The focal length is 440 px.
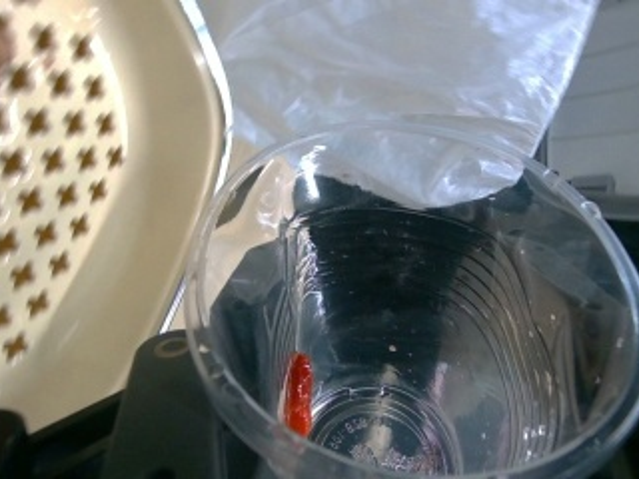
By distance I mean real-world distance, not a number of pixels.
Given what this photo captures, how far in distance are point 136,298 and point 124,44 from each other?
0.078m

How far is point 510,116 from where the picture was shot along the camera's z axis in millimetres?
168

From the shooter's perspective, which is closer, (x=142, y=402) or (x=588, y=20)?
(x=142, y=402)

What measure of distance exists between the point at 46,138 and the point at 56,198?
0.056 ft

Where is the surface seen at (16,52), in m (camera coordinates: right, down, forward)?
(-0.072, -0.045, 0.110)

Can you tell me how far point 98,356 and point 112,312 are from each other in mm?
14

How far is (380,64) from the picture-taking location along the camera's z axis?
169 mm

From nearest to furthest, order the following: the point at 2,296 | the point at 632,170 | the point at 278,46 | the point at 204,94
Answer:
the point at 2,296 → the point at 204,94 → the point at 278,46 → the point at 632,170

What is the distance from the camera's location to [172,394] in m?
0.064

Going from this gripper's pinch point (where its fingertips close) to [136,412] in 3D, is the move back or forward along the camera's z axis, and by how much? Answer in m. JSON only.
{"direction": "back", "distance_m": 0.050}

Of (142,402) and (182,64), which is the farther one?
(182,64)

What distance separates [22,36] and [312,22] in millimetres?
96

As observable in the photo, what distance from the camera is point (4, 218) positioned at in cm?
11.7

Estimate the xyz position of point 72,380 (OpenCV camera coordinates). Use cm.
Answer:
(-7.3, 4.2, 13.5)

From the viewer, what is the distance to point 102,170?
0.468 feet

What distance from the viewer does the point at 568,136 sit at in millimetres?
291

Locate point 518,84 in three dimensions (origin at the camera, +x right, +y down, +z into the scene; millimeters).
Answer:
(74, -57, 154)

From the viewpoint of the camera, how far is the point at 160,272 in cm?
15.1

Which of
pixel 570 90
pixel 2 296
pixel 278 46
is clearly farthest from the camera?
pixel 570 90

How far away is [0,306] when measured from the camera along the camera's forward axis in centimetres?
12.3

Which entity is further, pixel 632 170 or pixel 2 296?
pixel 632 170

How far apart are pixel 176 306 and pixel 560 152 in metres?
0.272

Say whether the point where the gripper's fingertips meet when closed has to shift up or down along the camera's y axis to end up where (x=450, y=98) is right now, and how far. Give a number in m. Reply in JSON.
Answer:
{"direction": "up", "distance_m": 0.062}

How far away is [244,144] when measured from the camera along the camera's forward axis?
0.252 m

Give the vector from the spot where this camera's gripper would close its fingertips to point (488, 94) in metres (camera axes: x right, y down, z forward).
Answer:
(0.046, -0.062, 0.049)

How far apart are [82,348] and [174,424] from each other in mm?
98

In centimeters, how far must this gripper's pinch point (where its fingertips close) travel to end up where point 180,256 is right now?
7.8
